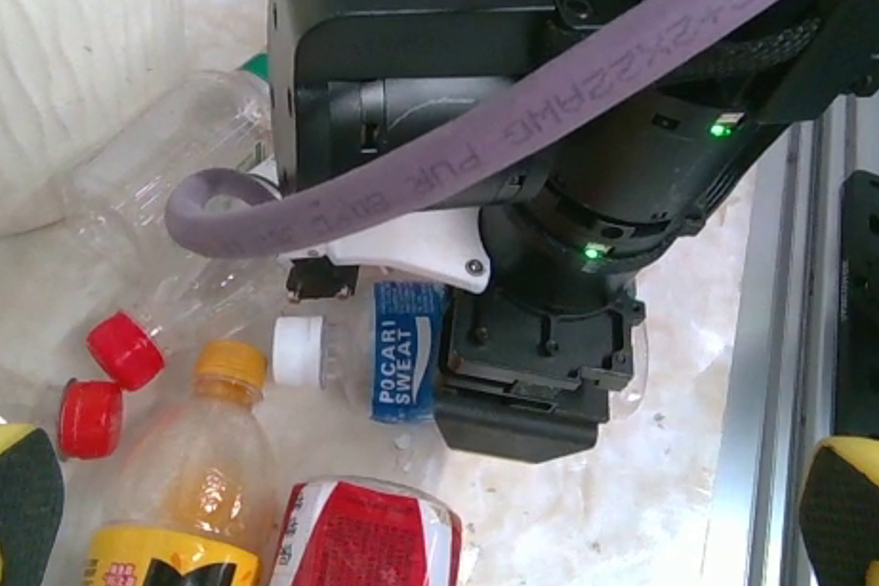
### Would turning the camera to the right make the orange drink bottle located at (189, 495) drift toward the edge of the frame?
Yes

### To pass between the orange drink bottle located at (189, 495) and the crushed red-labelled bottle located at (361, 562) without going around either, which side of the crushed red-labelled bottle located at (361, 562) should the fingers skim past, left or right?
Left

